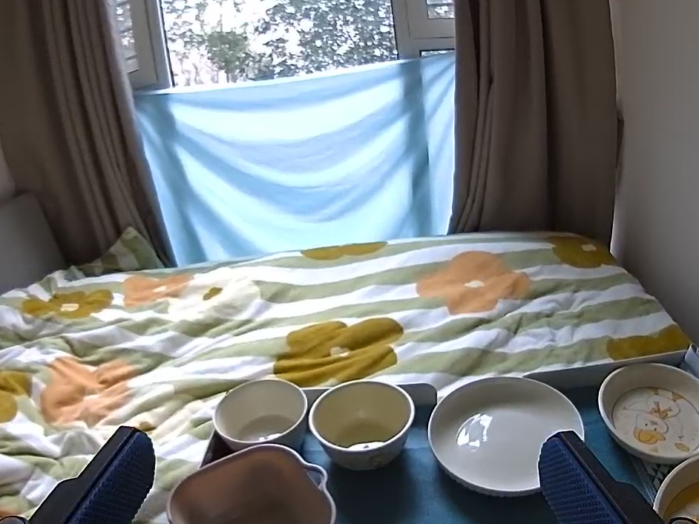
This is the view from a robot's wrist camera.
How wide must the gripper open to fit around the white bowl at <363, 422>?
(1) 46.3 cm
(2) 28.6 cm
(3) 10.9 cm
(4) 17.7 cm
(3)
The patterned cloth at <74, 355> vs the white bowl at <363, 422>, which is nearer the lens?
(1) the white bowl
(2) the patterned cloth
(1)
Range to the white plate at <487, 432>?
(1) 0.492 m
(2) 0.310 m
(1)
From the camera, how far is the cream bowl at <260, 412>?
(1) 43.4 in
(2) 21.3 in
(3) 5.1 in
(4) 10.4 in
(2)
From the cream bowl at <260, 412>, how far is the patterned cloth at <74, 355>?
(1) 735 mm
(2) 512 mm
(1)
